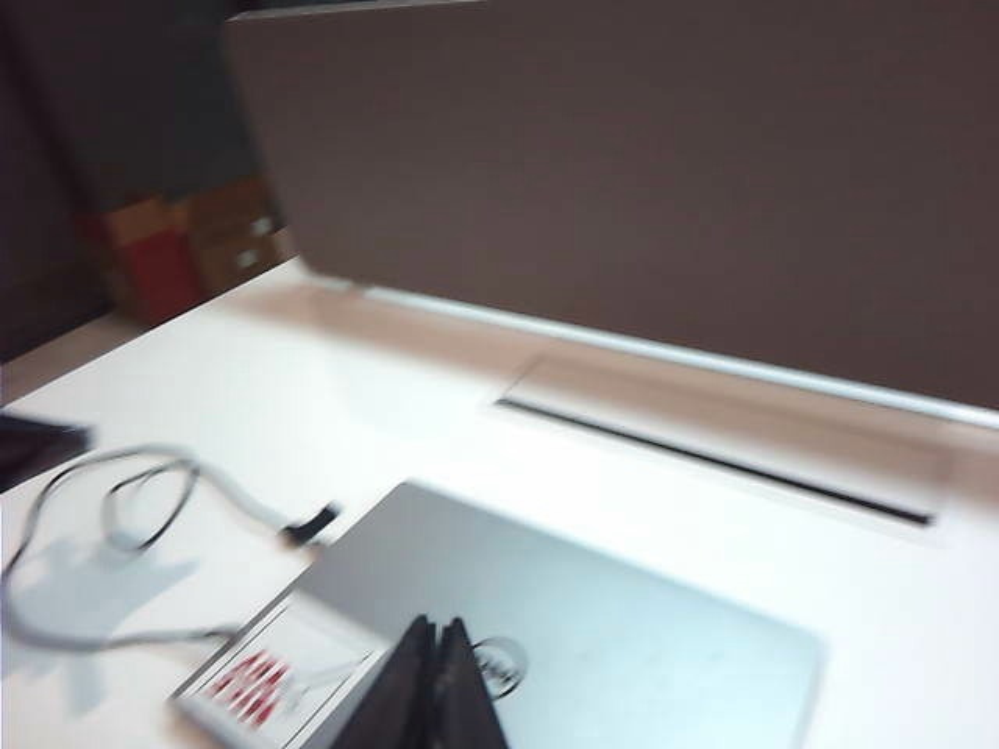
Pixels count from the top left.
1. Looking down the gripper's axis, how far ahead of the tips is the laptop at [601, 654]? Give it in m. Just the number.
0.209
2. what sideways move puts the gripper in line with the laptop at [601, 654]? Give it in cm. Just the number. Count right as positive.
5.9
